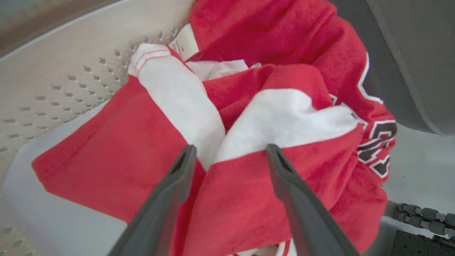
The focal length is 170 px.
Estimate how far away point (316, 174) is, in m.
0.109
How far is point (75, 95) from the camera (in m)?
0.137
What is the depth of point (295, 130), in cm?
10.2
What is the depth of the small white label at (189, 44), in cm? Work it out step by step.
Physical span ≈ 2.4 cm
Edge pixels: (178, 33), (197, 53)
Span in the image = √((197 - 178)² + (53 - 33)²) = 28 px
Depth = focal length · physical span / span in the image = 170 · 2.4 / 28 = 14.6 cm
